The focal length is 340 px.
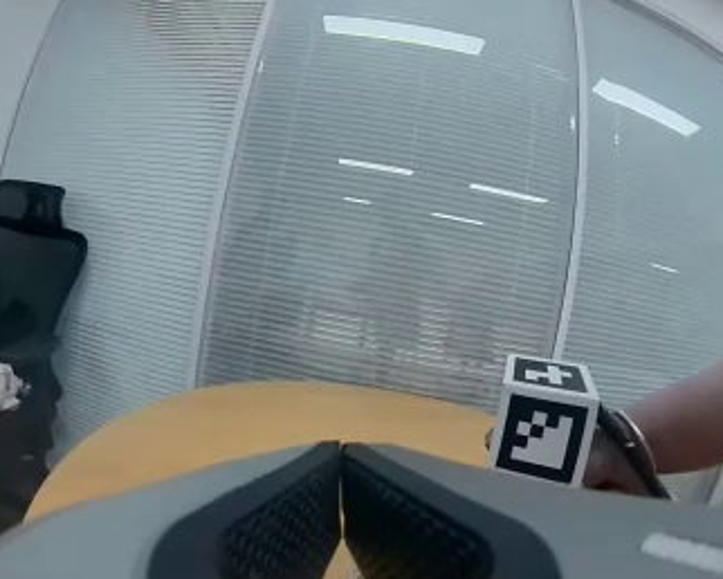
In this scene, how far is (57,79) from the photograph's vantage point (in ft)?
3.159

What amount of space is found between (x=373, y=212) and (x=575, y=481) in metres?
0.898

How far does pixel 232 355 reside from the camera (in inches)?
39.64

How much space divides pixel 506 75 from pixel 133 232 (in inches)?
54.19

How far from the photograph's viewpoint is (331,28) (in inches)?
38.74

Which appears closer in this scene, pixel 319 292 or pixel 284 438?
pixel 284 438

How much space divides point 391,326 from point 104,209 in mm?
1066

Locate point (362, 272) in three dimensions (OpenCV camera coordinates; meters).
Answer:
(0.004, -0.050, 1.004)

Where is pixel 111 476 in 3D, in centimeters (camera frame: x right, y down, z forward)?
(-29.5, 22.8, 31.6)

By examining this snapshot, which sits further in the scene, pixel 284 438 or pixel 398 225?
pixel 398 225

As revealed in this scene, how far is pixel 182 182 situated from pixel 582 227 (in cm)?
131.4

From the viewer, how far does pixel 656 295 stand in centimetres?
101.2

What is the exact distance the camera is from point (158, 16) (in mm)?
967

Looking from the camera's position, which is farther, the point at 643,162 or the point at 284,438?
the point at 643,162

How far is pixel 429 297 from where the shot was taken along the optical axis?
3.305ft

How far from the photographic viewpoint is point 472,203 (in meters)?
1.003

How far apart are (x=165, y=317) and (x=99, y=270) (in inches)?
12.41

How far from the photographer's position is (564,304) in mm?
1000

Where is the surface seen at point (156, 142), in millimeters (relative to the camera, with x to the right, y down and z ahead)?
(-700, -505, 986)

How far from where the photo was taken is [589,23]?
0.988 m

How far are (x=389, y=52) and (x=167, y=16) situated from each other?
0.885 metres
